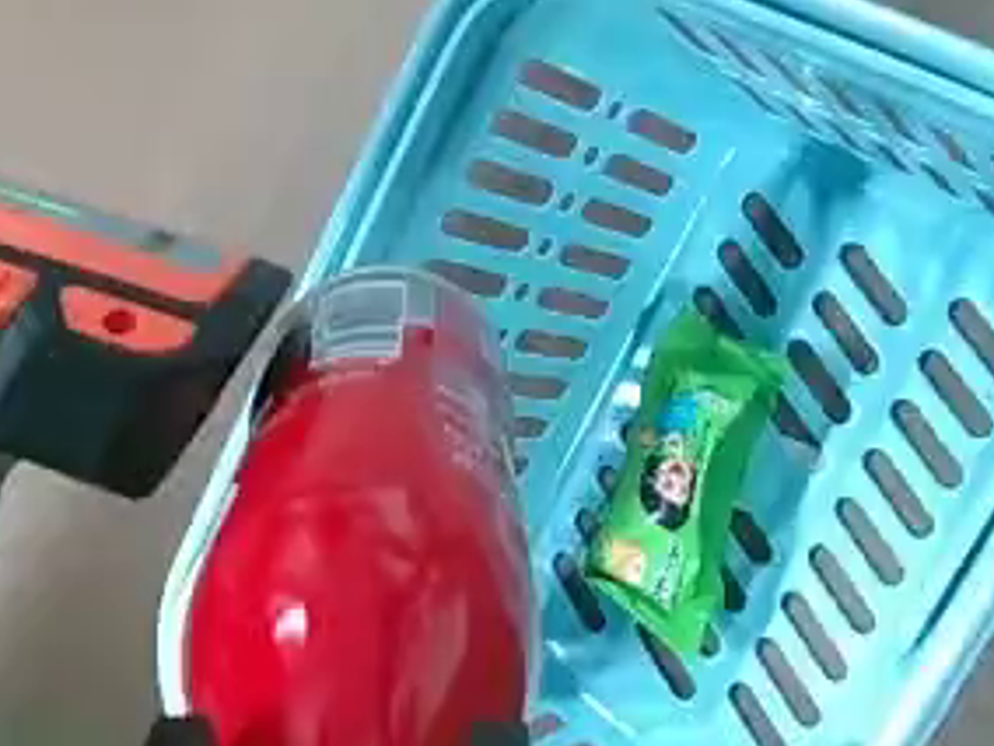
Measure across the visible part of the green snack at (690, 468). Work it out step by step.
Real span ~ 11.5 cm
Edge pixels: (641, 616), (733, 341)
Span in the image = sqrt((733 - 641)**2 + (616 - 341)**2) = 290 px
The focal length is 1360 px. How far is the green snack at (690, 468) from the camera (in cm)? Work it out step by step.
Depth = focal length * real span / span in the image = 1360 * 11.5 / 290 = 53.9 cm
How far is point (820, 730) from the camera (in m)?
0.52
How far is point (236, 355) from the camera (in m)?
0.25
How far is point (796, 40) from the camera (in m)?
0.37
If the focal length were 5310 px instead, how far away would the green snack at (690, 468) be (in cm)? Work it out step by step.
Depth = focal length * real span / span in the image = 5310 * 11.5 / 290 = 210.6 cm
